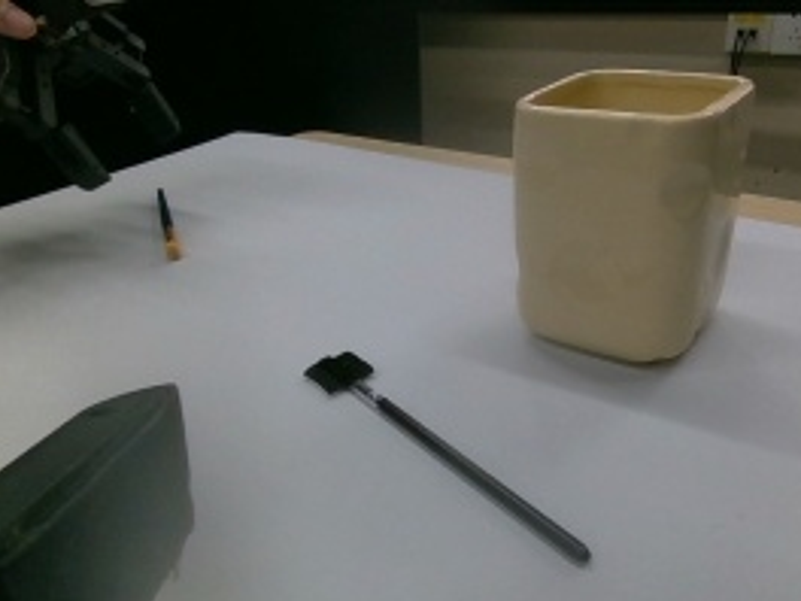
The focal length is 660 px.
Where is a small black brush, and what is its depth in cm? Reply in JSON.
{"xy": [341, 371], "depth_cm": 30.8}
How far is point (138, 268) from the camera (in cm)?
43.6
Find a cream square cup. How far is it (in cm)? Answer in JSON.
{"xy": [632, 138], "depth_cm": 24.2}
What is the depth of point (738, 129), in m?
0.263
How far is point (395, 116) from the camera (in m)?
1.478
